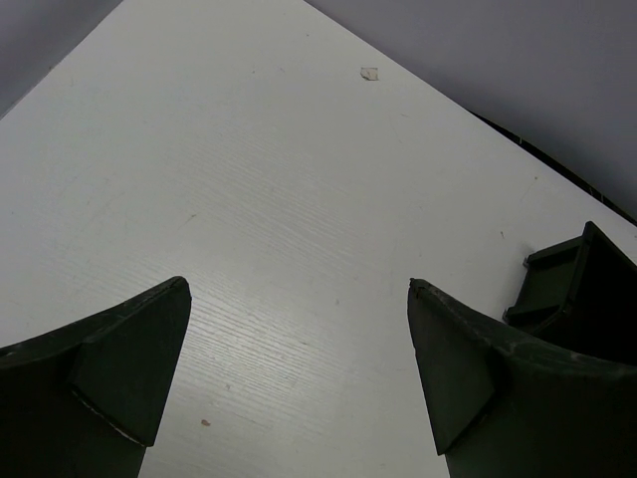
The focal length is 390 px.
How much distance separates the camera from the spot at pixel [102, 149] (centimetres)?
33.5cm
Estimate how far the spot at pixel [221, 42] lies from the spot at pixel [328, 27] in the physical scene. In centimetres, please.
15.6cm
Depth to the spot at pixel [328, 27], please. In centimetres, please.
50.4cm
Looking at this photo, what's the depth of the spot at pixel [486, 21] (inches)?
19.0in
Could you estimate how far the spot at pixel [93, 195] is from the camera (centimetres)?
32.0cm
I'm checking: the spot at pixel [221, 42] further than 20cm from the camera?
Yep
